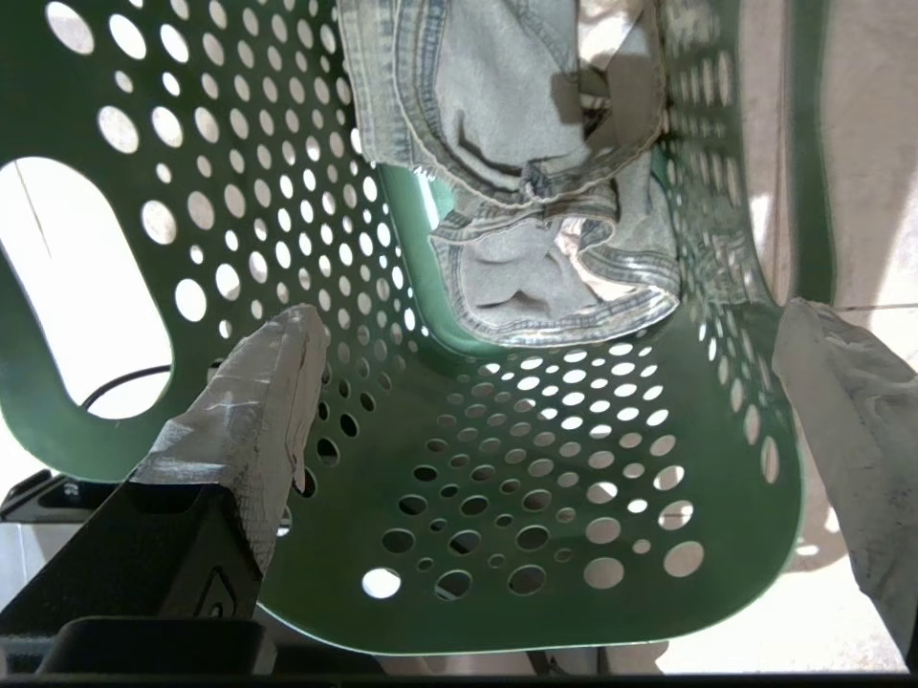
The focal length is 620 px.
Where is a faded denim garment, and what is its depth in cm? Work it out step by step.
Position in the image: (525, 297)
Opposite edges: (544, 206), (585, 342)
Size in the image = √((585 - 544)² + (342 - 206)²) = 142 px
Real size ≈ 11.9 cm
Depth = focal length × real size / size in the image = 620 × 11.9 / 142 = 52.0 cm
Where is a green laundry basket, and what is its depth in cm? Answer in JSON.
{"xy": [547, 505], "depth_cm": 34.7}
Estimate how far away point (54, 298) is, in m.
0.612
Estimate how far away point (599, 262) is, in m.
0.500
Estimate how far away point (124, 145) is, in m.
0.271
